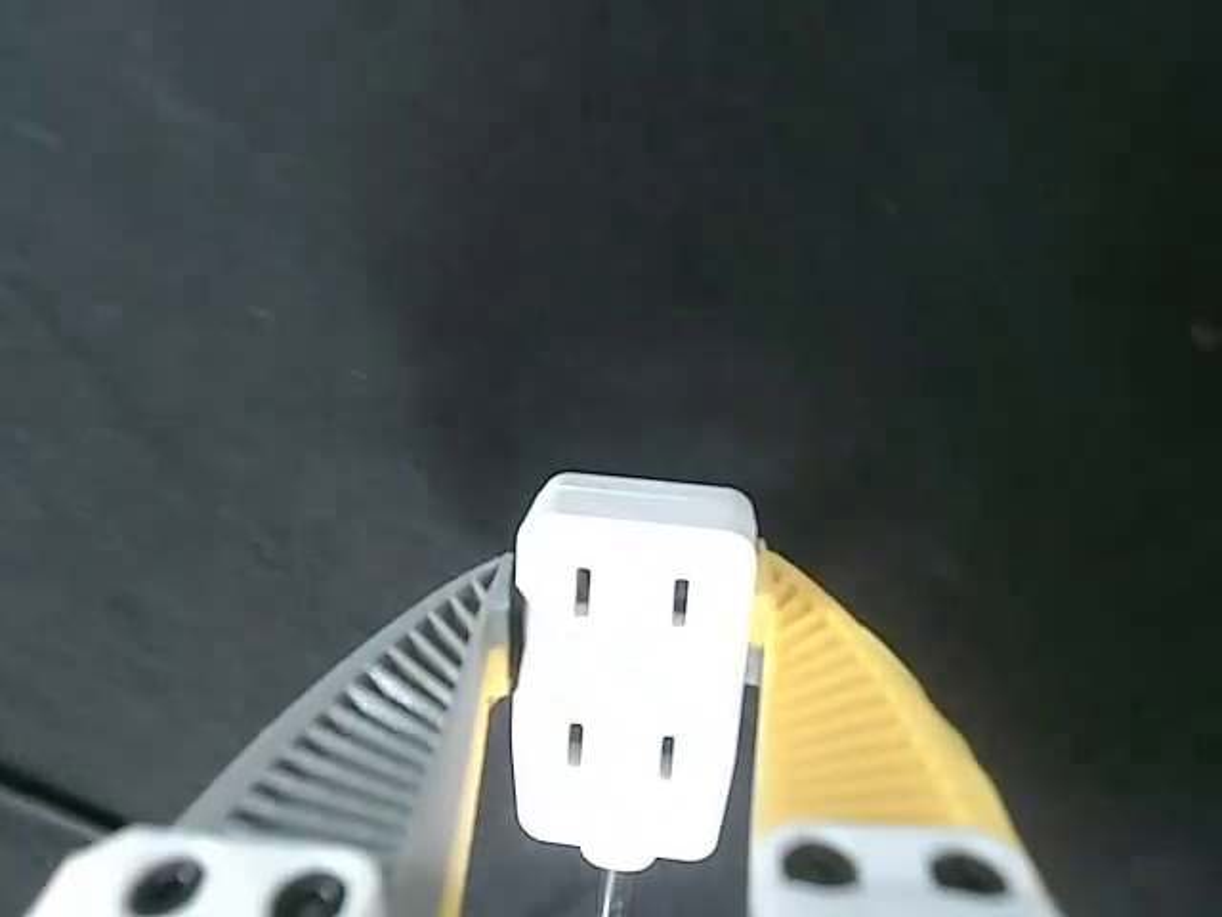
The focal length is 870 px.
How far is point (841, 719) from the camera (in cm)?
9.3
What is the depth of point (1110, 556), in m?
0.135
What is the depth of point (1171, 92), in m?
0.105
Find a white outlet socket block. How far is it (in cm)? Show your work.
Pixel: (634, 574)
Edge pixels: (520, 665), (741, 685)
Size in the image = √((741 - 520)² + (685 - 665)²) = 222 px
True size ≈ 2.9 cm
Distance from the camera = focal length · true size / size in the image = 870 · 2.9 / 222 = 11.4 cm
